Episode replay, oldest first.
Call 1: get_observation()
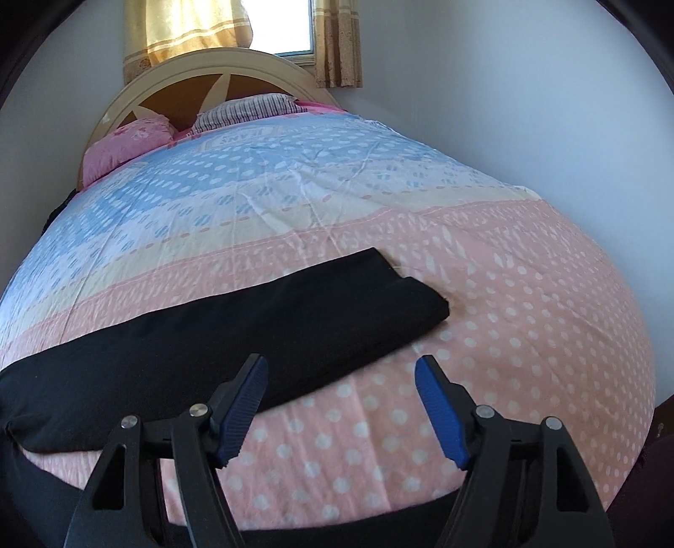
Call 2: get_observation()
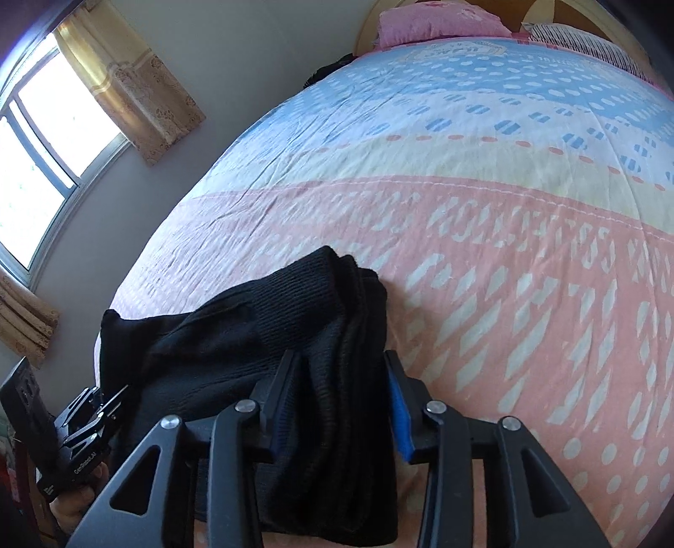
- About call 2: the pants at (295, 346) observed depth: 12.3 centimetres
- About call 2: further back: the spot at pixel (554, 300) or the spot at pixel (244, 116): The spot at pixel (244, 116)
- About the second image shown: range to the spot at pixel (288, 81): 135.4 centimetres
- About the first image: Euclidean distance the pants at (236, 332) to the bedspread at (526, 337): 24.1 centimetres
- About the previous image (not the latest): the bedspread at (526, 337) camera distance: 17.1 centimetres
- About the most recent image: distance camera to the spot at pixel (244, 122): 122.3 centimetres
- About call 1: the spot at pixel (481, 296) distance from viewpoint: 20.7 centimetres
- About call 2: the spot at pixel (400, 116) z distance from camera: 25.9 centimetres
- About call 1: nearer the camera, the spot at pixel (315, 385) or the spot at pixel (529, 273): The spot at pixel (315, 385)
